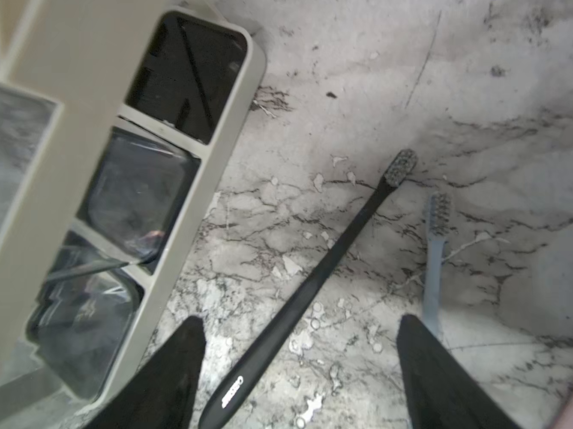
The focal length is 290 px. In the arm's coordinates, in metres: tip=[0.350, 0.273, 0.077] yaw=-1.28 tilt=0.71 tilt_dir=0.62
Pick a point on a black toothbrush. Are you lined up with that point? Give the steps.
Black toothbrush: at (315, 278)
Going straight down, the gripper lands at: (335, 295)
Offset right in the picture ≈ -0.011 m
Offset up in the picture ≈ 0.009 m
Picture right, in the arm's axes = (cos(yaw), sin(yaw)) = (cos(-1.28), sin(-1.28)) = (0.287, -0.958)
Picture up, in the arm's axes = (-sin(yaw), cos(yaw)) = (0.958, 0.287)
Move = offset right × picture right + offset up × picture up = -0.011 × (0.287, -0.958) + 0.009 × (0.958, 0.287) = (0.005, 0.013) m
Target = tip + move = (0.350, 0.273) + (0.005, 0.013) = (0.355, 0.286) m
Length of the move = √(0.005² + 0.013²) = 0.014 m
Lined up (within 0.02 m)? 0.014 < 0.02, so yes
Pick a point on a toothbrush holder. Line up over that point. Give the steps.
Toothbrush holder: at (100, 10)
Going straight down, the gripper lands at: (335, 295)
Offset right in the picture ≈ -0.060 m
Offset up in the picture ≈ 0.098 m
Picture right, in the arm's axes = (cos(yaw), sin(yaw)) = (cos(-1.28), sin(-1.28)) = (0.287, -0.958)
Picture up, in the arm's axes = (-sin(yaw), cos(yaw)) = (0.958, 0.287)
Move = offset right × picture right + offset up × picture up = -0.060 × (0.287, -0.958) + 0.098 × (0.958, 0.287) = (0.077, 0.086) m
Target = tip + move = (0.350, 0.273) + (0.077, 0.086) = (0.427, 0.359) m
Length of the move = √(0.077² + 0.086²) = 0.115 m
Lined up already (within 0.02 m)? 0.115 ≥ 0.02, so no
